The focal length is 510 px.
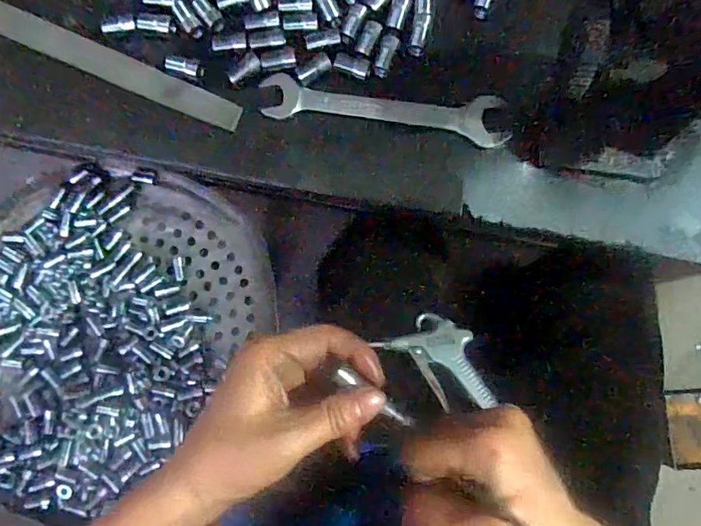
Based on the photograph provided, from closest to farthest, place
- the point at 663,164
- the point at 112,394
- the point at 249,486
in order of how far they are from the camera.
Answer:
1. the point at 249,486
2. the point at 663,164
3. the point at 112,394

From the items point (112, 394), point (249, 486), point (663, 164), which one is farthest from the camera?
point (112, 394)

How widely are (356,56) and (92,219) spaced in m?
0.377

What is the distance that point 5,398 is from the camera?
0.570 m

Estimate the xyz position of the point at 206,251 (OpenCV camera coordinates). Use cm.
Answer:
(-16.5, -1.3, 58.9)

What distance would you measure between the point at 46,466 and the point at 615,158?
0.614m

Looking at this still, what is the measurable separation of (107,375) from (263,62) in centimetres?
39.3

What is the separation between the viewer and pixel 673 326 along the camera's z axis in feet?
3.086

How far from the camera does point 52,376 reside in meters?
0.573

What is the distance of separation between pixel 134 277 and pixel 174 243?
0.057 meters

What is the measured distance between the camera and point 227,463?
9.85 inches

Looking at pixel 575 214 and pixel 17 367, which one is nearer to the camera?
pixel 575 214

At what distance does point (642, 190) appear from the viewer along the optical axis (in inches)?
14.11

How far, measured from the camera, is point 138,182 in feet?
1.937

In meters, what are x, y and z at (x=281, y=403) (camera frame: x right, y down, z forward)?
(-0.035, 0.072, 0.265)

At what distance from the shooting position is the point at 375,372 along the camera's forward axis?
275mm

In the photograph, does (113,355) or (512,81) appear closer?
(512,81)

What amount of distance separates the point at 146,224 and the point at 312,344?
0.395 m

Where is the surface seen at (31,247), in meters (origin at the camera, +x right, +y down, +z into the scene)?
(-0.357, -0.018, 0.576)

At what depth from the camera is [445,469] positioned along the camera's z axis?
24.4 centimetres

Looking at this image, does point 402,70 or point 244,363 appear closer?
point 244,363

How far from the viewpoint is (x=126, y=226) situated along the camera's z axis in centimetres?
59.0

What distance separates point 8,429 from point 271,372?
18.32 inches
